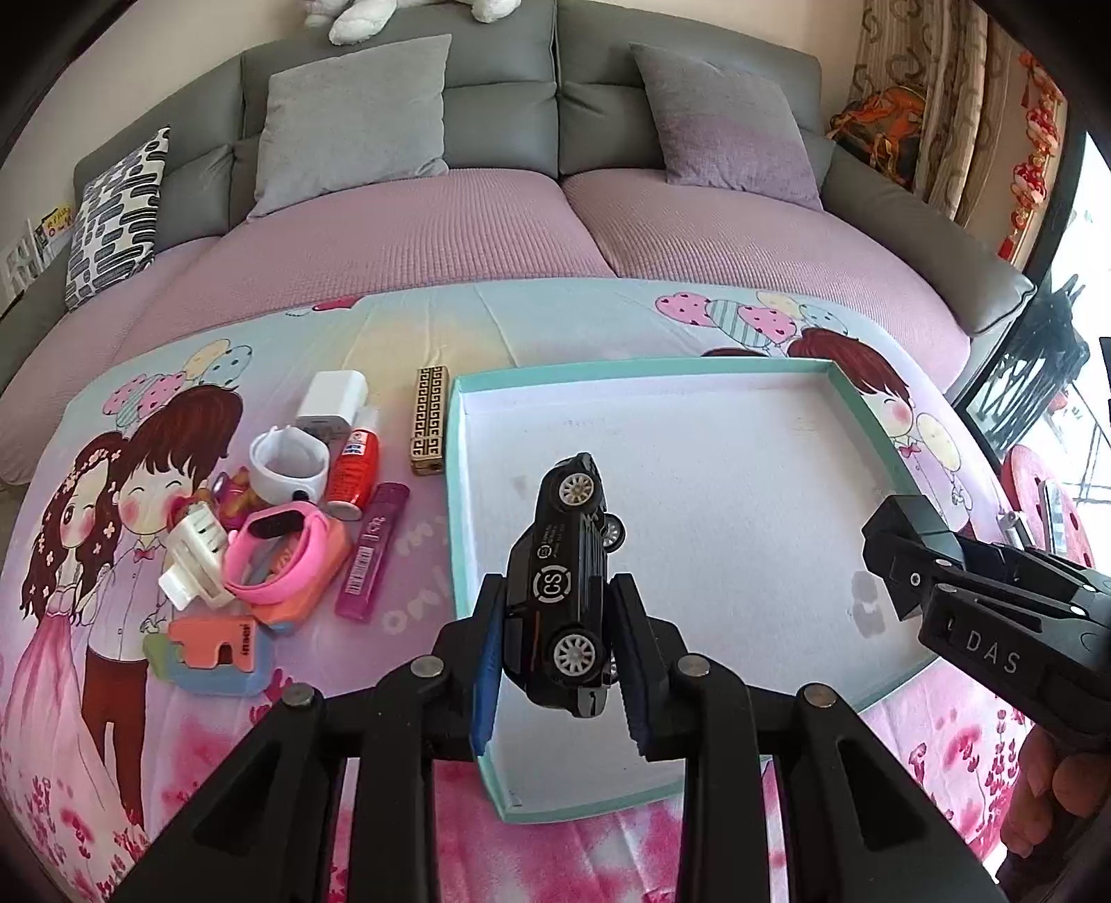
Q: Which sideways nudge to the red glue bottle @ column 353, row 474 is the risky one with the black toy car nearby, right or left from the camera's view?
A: right
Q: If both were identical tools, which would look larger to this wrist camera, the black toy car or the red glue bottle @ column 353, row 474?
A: the black toy car
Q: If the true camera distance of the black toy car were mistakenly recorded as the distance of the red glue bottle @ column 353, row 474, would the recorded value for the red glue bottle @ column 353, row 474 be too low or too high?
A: too low
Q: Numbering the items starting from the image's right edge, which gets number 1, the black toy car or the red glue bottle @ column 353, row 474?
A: the black toy car
